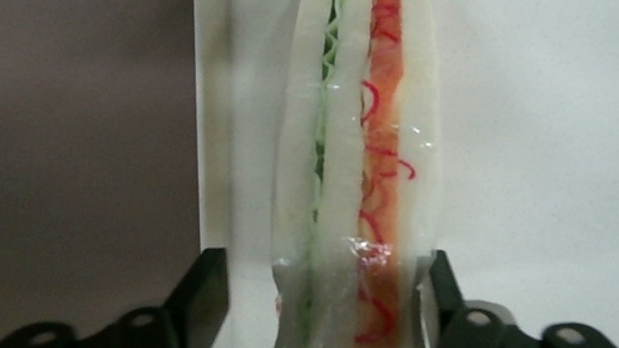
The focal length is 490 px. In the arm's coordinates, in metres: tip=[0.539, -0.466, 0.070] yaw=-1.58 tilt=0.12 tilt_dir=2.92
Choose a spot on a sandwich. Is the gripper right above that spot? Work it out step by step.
Sandwich: pixel (358, 167)
Where the gripper would land: (327, 266)
Error right in the image ≈ 0.011 m
Error up in the image ≈ 0.039 m
Image right, in the arm's axes = (cos(yaw), sin(yaw)) = (cos(-1.58), sin(-1.58)) = (-0.009, -1.000)
Image up, in the arm's axes = (-sin(yaw), cos(yaw)) = (1.000, -0.009)
Move = error right × image right + error up × image up = 0.011 × (-0.009, -1.000) + 0.039 × (1.000, -0.009) = (0.039, -0.011) m
New position = tip + move = (0.539, -0.466) + (0.039, -0.011) = (0.578, -0.477) m
Length of the move = √(0.039² + (-0.011)²) = 0.041 m
Lined up (within 0.02 m)? 0.041 ≥ 0.02, so no
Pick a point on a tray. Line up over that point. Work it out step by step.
Tray: pixel (585, 54)
Where the gripper would land: (327, 266)
Error right in the image ≈ 0.105 m
Error up in the image ≈ 0.060 m
Image right, in the arm's axes = (cos(yaw), sin(yaw)) = (cos(-1.58), sin(-1.58)) = (-0.009, -1.000)
Image up, in the arm's axes = (-sin(yaw), cos(yaw)) = (1.000, -0.009)
Move = error right × image right + error up × image up = 0.105 × (-0.009, -1.000) + 0.060 × (1.000, -0.009) = (0.059, -0.106) m
New position = tip + move = (0.539, -0.466) + (0.059, -0.106) = (0.598, -0.572) m
Length of the move = √(0.059² + (-0.106)²) = 0.121 m
Lined up before the move (within 0.02 m)? 0.121 ≥ 0.02, so no
